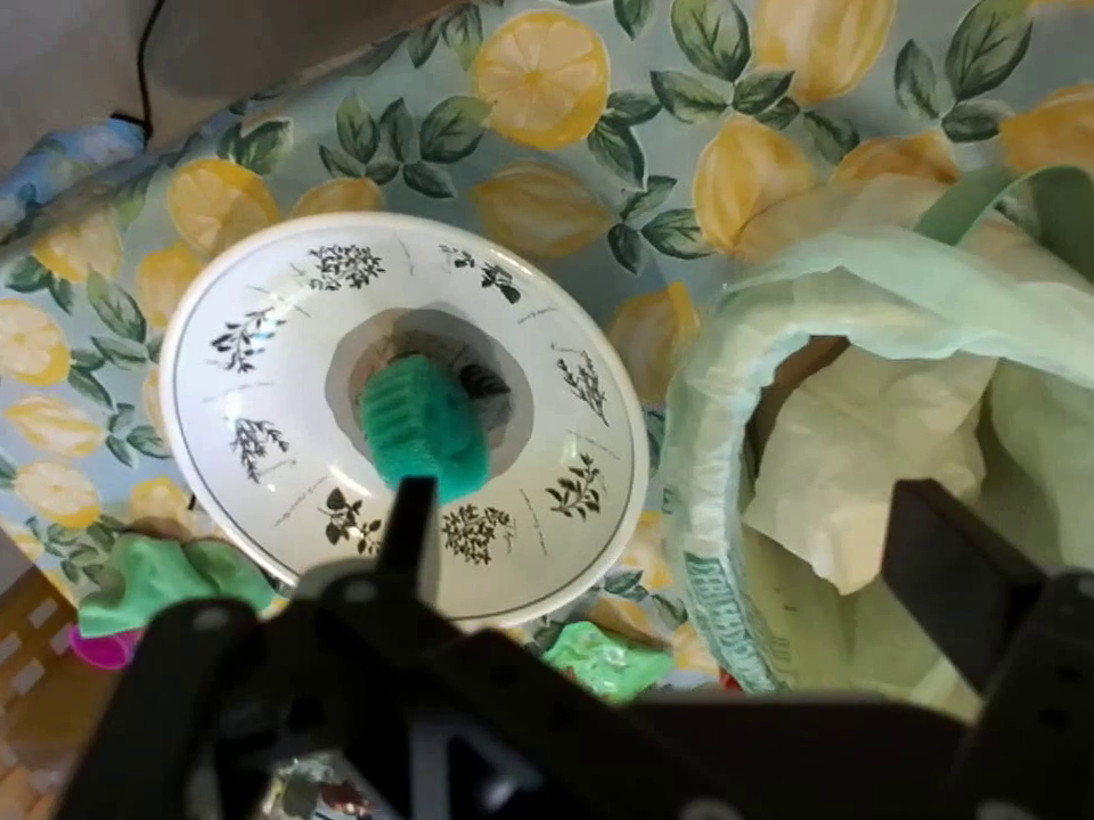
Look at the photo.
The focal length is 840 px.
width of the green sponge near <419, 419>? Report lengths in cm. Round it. Approx. 7 cm.
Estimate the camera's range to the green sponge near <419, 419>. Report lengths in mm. Approx. 522 mm.
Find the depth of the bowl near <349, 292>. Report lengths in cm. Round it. Approx. 56 cm.
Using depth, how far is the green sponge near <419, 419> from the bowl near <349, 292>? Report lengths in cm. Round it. Approx. 11 cm.
